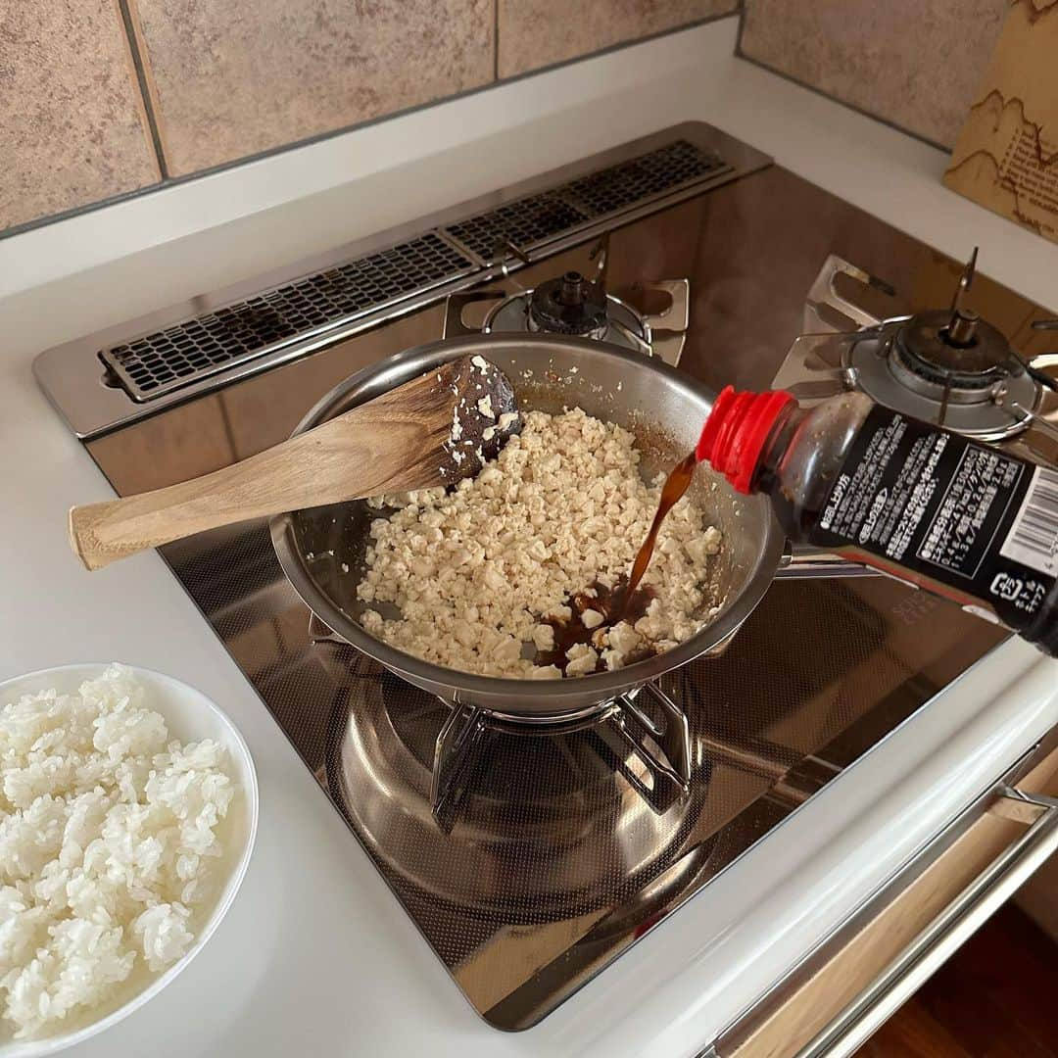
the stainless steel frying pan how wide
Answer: approx. 23.6 centimeters
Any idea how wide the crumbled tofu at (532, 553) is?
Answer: approx. 17.0 centimeters
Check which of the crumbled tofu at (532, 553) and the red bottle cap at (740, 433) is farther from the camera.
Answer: the crumbled tofu
